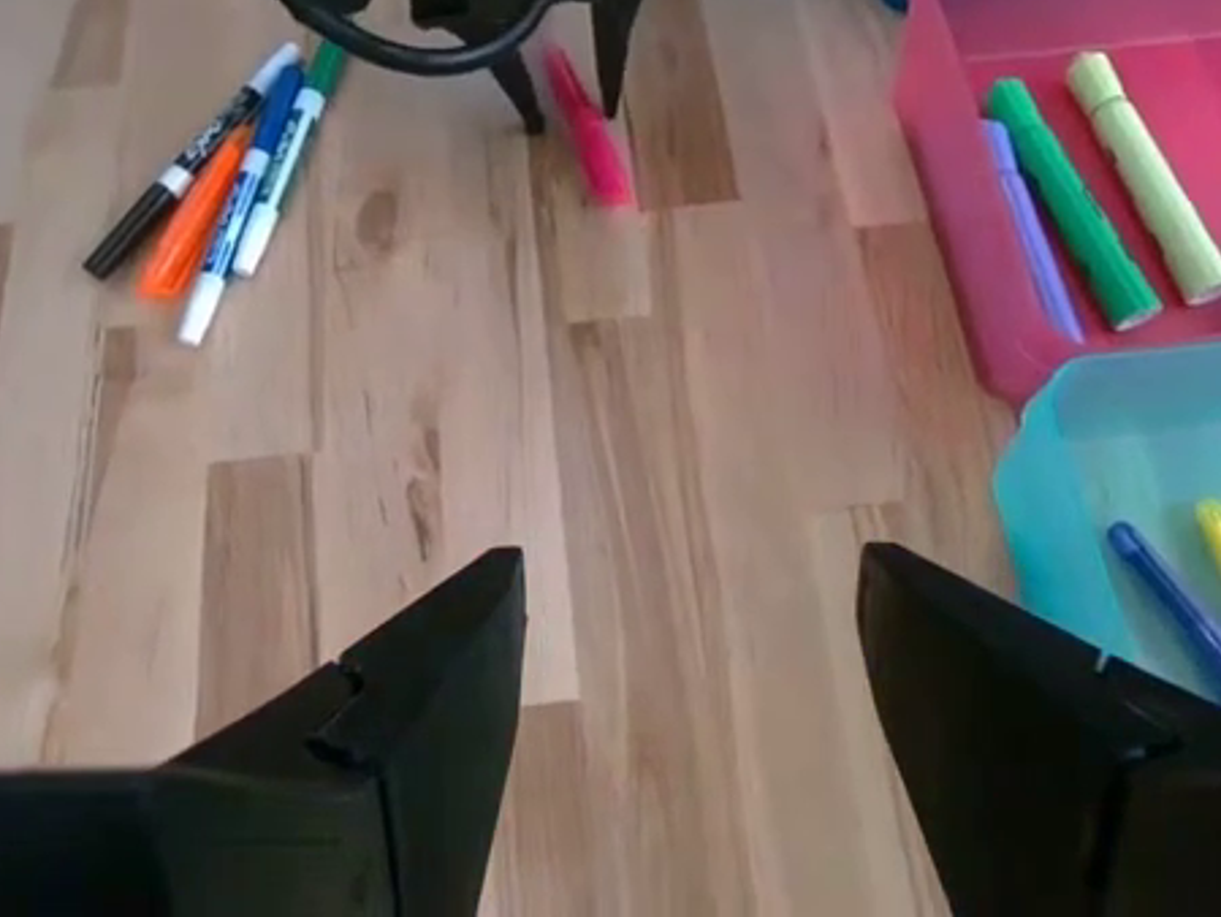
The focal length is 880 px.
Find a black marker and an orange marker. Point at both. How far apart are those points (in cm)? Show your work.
Black marker: pixel (164, 193), depth ≈ 36.5 cm
Orange marker: pixel (177, 253), depth ≈ 35.3 cm
Gap across the image ≈ 3.0 cm
Depth gap = 36.5 − 35.3 = 1.2 cm
Straight-line distance = √(gap across the image² + depth gap²) = √(3.0² + 1.2²) = 3.2 cm
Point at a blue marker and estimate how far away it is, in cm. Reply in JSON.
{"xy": [231, 226], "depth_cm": 35.9}
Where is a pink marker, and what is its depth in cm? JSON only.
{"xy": [606, 169], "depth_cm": 37.5}
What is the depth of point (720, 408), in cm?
33.8
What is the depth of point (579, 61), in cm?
39.9
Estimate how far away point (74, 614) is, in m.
0.31
